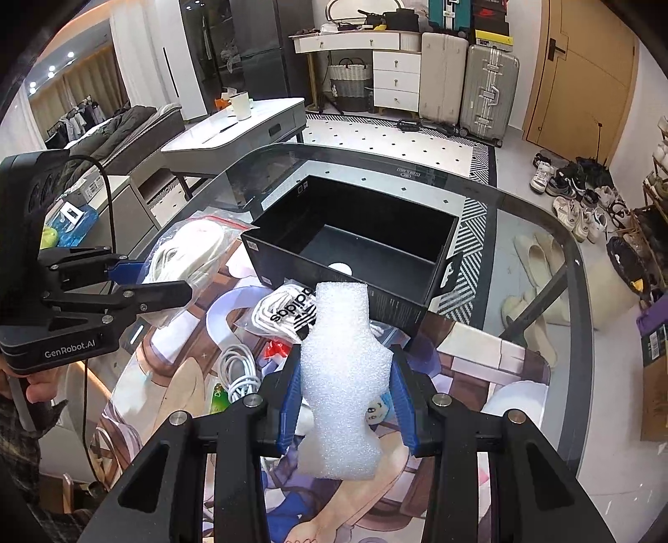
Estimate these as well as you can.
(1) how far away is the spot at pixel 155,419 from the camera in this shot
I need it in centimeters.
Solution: 19.1 cm
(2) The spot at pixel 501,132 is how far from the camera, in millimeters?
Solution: 1277 mm
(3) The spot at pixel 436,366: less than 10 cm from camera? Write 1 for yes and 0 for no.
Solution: 0
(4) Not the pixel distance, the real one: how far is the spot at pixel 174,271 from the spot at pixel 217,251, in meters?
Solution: 0.035 m
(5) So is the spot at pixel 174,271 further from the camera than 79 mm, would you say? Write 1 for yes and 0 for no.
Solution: 1
